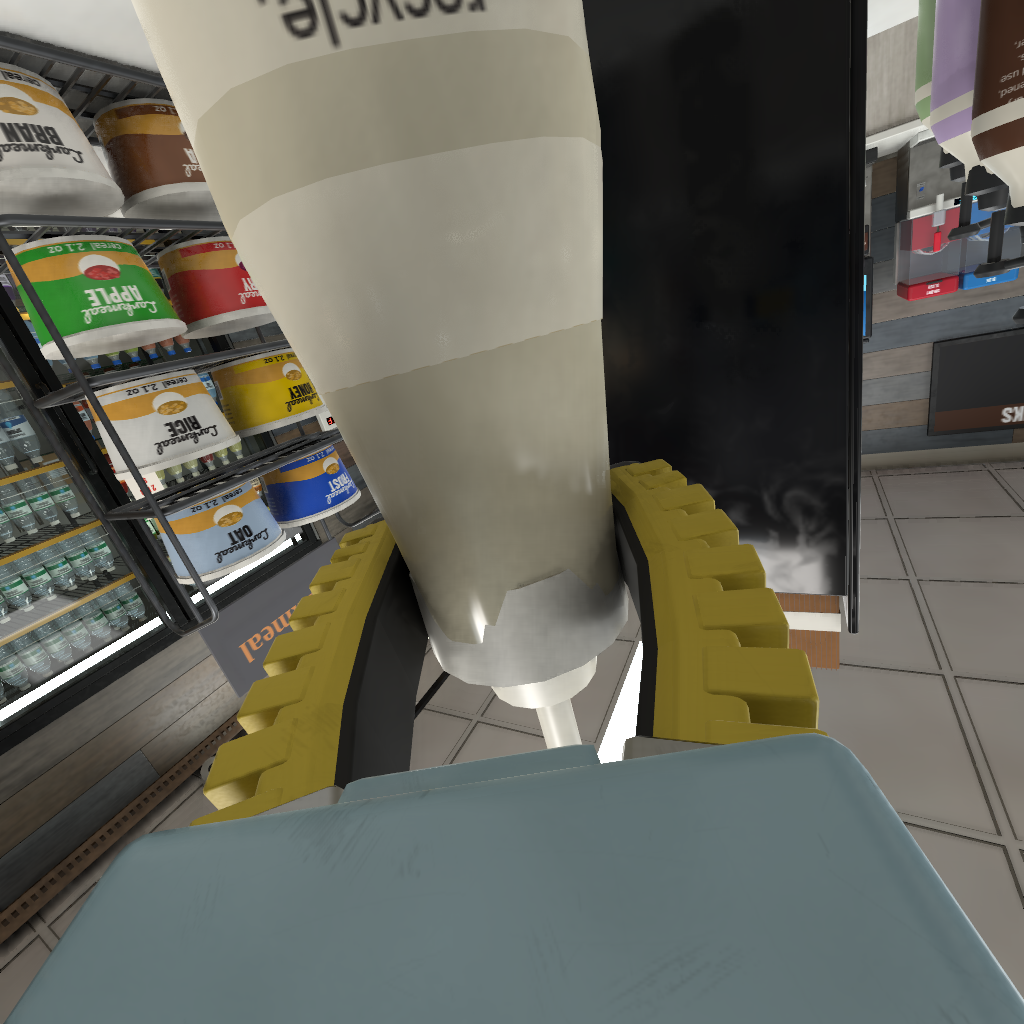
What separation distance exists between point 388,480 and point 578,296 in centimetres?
4.9

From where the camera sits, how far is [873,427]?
3.156 metres

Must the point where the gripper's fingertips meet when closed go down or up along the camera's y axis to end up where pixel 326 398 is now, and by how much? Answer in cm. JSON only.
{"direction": "up", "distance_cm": 3.0}

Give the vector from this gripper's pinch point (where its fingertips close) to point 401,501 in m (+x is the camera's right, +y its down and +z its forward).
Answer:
(-0.022, -0.010, -0.046)

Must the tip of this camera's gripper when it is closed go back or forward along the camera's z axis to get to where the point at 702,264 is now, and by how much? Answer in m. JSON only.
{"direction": "forward", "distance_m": 0.209}

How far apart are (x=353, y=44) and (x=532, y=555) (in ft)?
0.275

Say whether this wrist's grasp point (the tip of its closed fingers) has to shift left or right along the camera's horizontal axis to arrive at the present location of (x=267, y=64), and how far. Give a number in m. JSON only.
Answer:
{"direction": "left", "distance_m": 0.032}

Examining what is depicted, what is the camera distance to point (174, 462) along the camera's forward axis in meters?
0.439

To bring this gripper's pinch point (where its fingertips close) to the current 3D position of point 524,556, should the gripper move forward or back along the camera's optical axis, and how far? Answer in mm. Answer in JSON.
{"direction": "back", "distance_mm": 41}

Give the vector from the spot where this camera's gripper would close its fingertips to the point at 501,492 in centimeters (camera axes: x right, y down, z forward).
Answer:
(-0.2, -1.2, -4.7)

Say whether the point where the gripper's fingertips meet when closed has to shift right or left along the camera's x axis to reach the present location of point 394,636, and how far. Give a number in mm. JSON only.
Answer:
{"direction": "left", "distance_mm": 27}

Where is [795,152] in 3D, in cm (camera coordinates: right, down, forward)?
(17.9, -22.7, 30.1)

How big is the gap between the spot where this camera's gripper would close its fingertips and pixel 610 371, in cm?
31.5

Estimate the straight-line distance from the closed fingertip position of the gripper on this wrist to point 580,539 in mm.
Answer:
40

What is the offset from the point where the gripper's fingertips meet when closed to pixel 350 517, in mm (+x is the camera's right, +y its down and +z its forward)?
(-1046, 28, 2947)

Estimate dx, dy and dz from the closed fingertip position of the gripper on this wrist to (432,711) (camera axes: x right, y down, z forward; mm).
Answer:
(-371, 924, 2087)

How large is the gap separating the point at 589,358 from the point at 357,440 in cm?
4.7

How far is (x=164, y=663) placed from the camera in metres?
2.164

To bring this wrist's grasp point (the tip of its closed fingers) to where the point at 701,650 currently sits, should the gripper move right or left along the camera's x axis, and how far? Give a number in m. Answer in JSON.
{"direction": "right", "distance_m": 0.027}

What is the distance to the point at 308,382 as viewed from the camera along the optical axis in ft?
1.863
